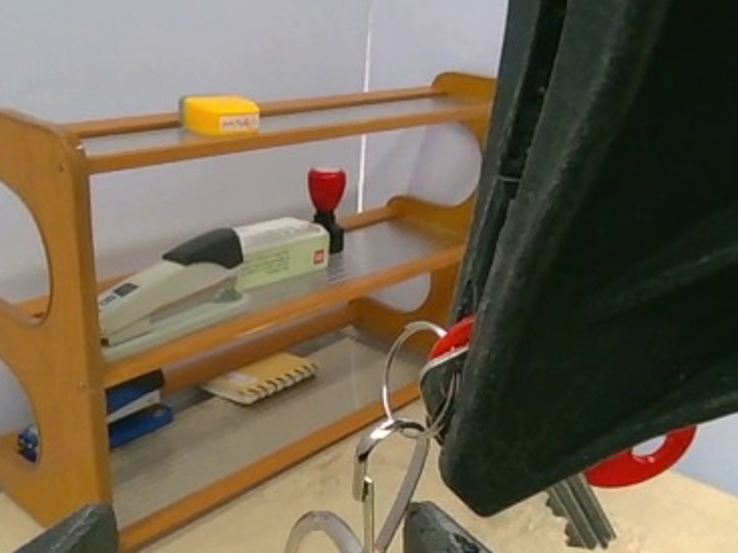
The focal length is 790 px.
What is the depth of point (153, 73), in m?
0.663
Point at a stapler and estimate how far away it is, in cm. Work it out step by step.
Pixel: (186, 292)
Edge pixels: (159, 260), (186, 332)
Size in pixels = sqrt((186 - 159)^2 + (332 - 260)^2) = 77 px
Physical size ≈ 5.4 cm
Distance = focal length * physical size / size in pixels = 790 * 5.4 / 77 = 55.4 cm
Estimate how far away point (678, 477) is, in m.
0.688
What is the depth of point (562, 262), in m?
0.093
